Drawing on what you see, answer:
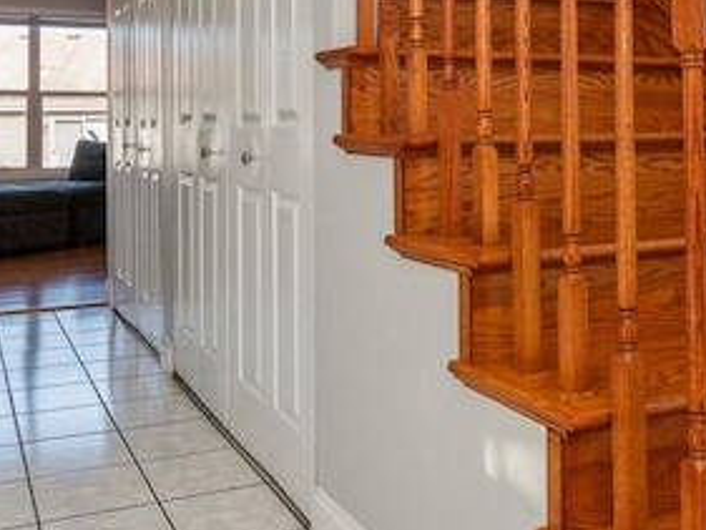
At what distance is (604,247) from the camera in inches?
61.8

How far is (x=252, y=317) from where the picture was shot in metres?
2.66

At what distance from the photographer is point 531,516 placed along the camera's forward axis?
4.65 feet

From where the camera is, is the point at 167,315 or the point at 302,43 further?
the point at 167,315

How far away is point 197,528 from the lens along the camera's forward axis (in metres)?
2.34

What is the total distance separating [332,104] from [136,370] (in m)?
2.10

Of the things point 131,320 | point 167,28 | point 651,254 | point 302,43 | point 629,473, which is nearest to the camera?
point 629,473

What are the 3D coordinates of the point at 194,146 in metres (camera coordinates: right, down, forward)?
(-0.59, -0.44, 3.18)

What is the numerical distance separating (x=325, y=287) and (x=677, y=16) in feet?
4.11

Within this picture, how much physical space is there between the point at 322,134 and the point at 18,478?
56.3 inches

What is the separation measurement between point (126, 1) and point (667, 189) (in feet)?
10.5

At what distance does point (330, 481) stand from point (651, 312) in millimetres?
921

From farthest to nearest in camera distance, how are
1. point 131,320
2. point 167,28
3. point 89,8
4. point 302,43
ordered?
point 89,8 > point 131,320 > point 167,28 > point 302,43

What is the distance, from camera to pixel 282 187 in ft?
7.79

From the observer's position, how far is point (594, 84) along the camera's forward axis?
2.13 m

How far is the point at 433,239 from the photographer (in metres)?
1.67

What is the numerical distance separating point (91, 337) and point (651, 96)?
3.05 m

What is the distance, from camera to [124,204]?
14.6ft

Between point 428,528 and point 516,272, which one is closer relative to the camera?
point 516,272

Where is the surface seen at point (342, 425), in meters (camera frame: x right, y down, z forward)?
(-0.02, 0.37, 2.09)

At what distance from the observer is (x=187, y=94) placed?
3.23 meters

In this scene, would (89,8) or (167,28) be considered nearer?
(167,28)

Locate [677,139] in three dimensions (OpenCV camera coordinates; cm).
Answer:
(74, -29, 194)
